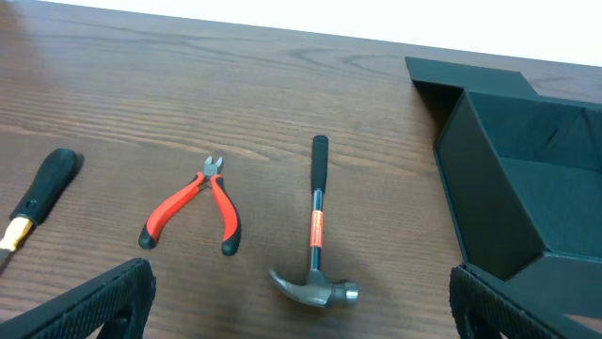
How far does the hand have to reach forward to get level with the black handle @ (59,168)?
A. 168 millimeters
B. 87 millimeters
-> A.
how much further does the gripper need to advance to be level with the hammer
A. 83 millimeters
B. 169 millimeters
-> A.
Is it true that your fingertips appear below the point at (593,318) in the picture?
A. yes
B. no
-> B.
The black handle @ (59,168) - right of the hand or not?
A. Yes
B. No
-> B.
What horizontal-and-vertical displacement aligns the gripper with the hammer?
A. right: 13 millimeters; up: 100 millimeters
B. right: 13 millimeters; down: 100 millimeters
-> B.
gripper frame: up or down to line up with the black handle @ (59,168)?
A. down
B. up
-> A.
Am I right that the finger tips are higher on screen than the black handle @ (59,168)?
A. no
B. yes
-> A.
